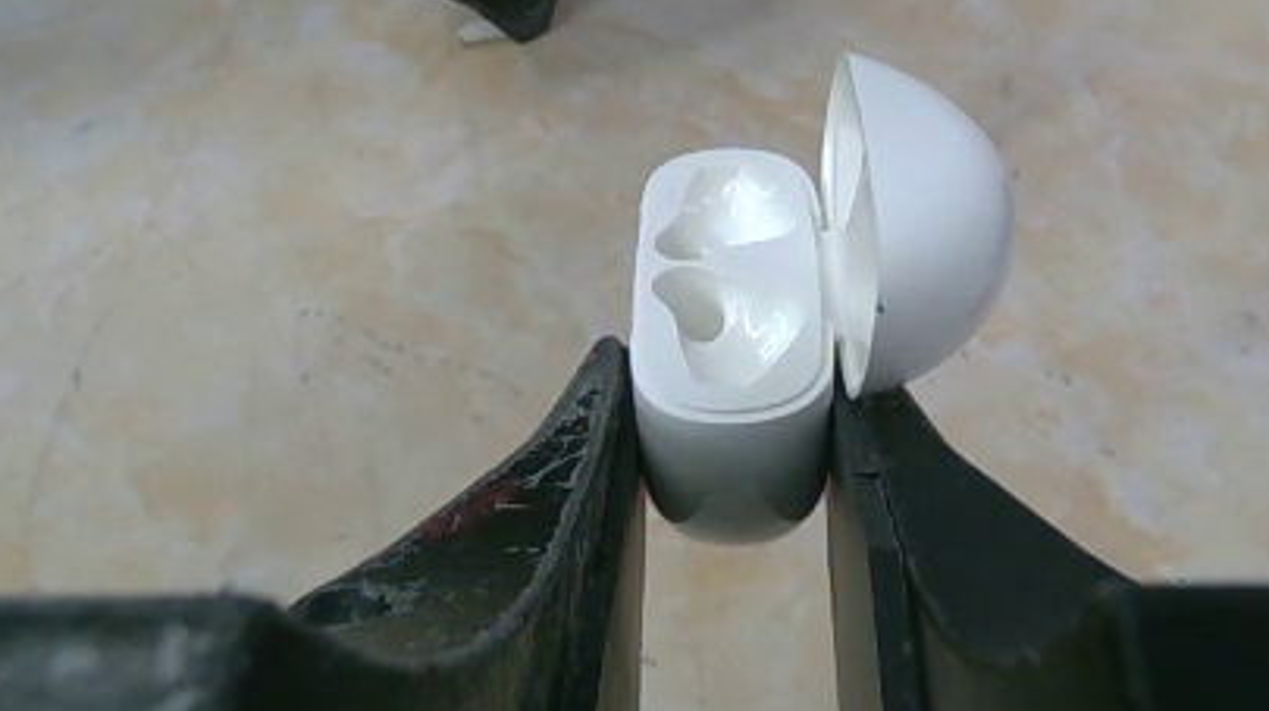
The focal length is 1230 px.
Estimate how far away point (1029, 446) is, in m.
0.305
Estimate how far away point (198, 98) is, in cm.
38.3
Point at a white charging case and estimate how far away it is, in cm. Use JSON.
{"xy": [778, 283], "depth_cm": 12.7}
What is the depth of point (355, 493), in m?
0.298
